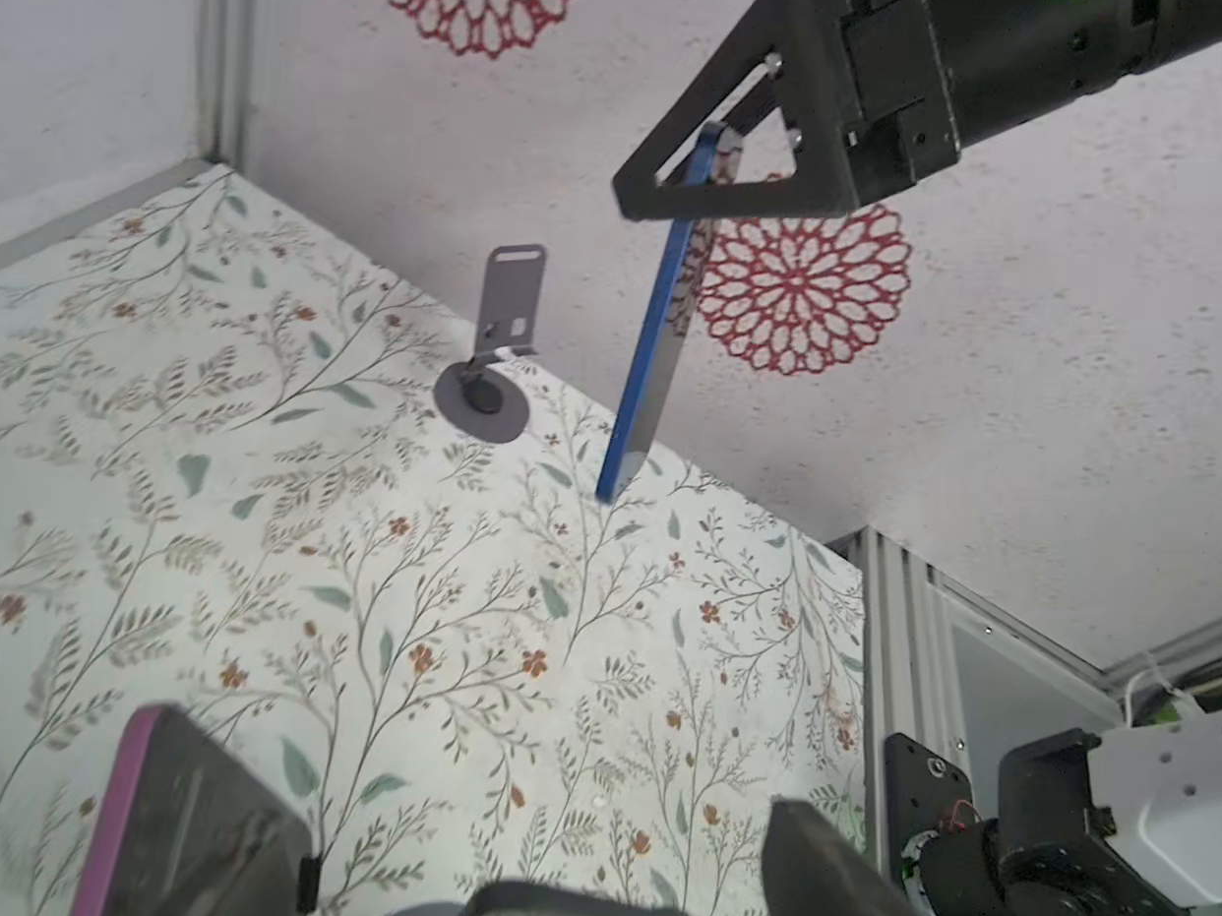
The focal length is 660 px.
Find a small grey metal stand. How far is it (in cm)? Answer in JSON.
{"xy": [479, 401], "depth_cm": 55.7}
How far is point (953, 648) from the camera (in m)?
0.612
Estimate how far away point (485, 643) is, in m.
0.431
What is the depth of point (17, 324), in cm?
43.9
